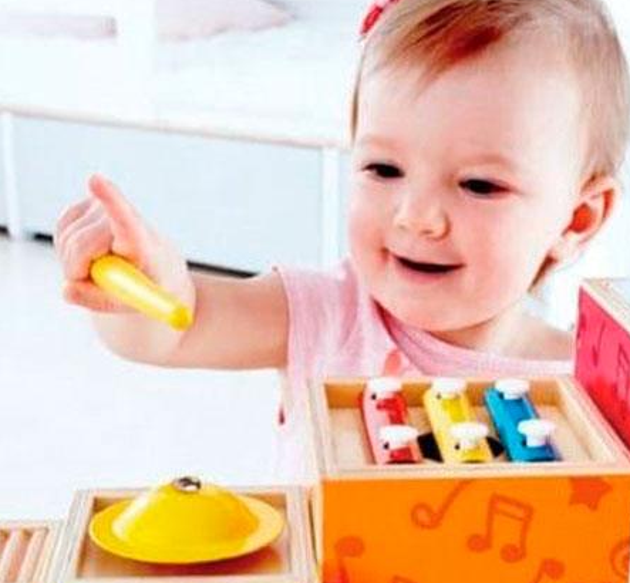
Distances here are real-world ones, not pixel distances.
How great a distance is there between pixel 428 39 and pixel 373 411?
0.94 ft

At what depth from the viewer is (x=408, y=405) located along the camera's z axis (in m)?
0.59

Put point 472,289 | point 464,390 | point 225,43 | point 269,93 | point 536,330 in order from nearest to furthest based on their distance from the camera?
point 464,390, point 472,289, point 536,330, point 269,93, point 225,43

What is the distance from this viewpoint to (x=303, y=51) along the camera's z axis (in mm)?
3004

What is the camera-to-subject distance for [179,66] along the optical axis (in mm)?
2914

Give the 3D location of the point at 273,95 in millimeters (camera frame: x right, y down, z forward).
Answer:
(-86, -409, 2699)

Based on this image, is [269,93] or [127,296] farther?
[269,93]

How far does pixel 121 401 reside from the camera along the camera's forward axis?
79.8 inches

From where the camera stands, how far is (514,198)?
0.78 meters

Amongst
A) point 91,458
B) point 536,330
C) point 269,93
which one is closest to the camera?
point 536,330

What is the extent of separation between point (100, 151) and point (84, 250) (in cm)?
243

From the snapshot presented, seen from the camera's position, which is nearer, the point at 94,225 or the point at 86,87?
the point at 94,225

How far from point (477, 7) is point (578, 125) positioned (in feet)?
0.33

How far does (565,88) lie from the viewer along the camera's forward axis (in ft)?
2.59

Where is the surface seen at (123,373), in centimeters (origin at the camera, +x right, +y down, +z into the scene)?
(-32, 14, 215)

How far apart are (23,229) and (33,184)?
122 millimetres

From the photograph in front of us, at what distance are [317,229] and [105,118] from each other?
1.99 ft

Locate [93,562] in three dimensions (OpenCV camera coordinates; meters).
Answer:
(-0.09, 0.11, 0.50)

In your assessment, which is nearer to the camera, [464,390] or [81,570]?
[81,570]

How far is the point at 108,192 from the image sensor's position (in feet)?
1.89

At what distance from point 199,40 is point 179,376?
4.55ft

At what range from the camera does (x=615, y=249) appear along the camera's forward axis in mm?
2447

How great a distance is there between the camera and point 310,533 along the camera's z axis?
1.70 ft
